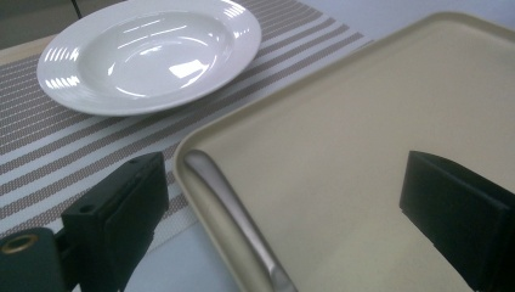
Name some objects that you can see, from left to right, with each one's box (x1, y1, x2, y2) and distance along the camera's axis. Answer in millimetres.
1. striped placemat: [0, 0, 369, 249]; 217 mm
2. white plate: [38, 0, 261, 116]; 289 mm
3. beige tray: [175, 13, 515, 292]; 203 mm
4. silver metal utensil: [183, 150, 298, 292]; 201 mm

